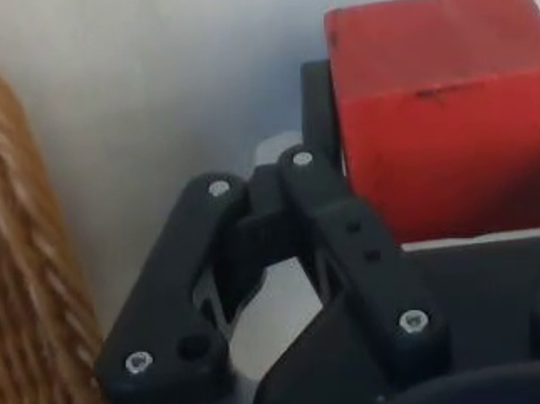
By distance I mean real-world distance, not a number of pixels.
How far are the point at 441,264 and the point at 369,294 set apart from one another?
20 millimetres

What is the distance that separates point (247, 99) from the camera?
30.9cm

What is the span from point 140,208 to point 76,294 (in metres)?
0.066

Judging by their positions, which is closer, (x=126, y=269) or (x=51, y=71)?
(x=51, y=71)

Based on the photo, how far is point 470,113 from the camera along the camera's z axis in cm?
18.8

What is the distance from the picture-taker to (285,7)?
0.295m

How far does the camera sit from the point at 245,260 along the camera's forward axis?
0.603 feet

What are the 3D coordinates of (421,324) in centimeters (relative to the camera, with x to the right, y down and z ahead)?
(2.0, 1.6, 13.3)

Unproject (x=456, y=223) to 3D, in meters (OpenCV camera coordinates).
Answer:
(0.038, 0.004, 0.203)

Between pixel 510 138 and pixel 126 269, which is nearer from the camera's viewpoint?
pixel 510 138

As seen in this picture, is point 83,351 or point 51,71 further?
point 51,71

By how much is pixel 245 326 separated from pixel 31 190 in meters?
0.127

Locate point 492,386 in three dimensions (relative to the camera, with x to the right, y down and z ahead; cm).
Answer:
(2.6, 2.2, 11.8)

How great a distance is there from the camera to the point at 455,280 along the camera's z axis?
0.152 meters

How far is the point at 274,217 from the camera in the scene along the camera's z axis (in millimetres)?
181

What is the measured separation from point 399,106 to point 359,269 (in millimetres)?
50

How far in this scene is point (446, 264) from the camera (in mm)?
156

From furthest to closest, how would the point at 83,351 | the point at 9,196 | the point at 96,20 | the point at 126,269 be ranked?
the point at 126,269 > the point at 96,20 > the point at 83,351 > the point at 9,196

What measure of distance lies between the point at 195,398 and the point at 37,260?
0.119 metres

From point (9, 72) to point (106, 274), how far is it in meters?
0.074

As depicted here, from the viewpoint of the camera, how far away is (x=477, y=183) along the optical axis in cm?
19.7

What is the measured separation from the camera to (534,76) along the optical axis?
0.185m

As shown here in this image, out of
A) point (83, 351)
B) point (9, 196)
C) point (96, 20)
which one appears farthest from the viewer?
point (96, 20)
